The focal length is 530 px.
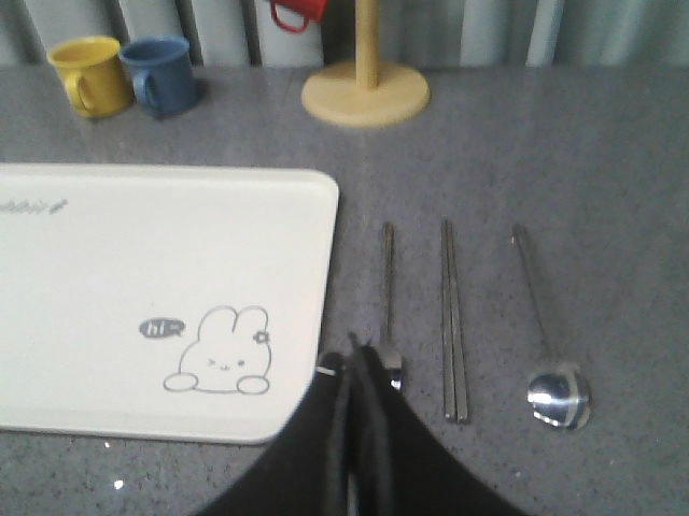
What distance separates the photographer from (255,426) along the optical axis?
0.32m

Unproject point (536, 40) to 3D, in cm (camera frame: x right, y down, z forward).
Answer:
(23.5, -24.7, 64.3)

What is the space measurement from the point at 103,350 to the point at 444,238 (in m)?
0.27

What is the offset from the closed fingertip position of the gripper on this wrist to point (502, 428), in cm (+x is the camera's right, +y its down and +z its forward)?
(9.1, 7.6, 19.7)

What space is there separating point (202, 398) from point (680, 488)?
275 mm

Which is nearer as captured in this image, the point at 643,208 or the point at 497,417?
the point at 497,417

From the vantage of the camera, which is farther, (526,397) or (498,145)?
(498,145)

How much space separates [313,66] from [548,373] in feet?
1.63

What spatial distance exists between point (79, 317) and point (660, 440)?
0.38m

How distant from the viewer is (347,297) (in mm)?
390

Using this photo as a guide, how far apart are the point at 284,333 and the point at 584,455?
0.20 metres

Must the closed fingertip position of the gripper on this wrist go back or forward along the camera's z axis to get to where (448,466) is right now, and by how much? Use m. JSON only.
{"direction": "back", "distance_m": 0.045}

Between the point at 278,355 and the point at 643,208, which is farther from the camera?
the point at 643,208

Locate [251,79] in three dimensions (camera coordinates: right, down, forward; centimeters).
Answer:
(-11.2, -20.8, 66.3)

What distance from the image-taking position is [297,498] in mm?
64

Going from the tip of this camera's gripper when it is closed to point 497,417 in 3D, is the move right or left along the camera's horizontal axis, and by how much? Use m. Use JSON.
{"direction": "right", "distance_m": 0.090}

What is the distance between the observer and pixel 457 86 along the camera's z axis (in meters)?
0.62

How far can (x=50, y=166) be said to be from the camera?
50.3 centimetres

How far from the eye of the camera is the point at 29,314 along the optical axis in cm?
38.2

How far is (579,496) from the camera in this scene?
0.931 ft

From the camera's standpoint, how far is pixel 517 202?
1.518ft

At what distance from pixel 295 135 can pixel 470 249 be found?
0.23m

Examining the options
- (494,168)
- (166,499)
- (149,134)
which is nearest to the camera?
(166,499)

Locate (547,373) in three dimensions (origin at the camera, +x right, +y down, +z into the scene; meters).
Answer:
(0.130, 0.081, 0.337)

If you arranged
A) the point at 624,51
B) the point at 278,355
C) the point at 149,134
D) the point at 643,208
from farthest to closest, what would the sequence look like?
the point at 624,51
the point at 149,134
the point at 643,208
the point at 278,355

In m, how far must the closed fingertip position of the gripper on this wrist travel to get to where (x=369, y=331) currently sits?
0.25

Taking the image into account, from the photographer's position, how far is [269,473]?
0.230ft
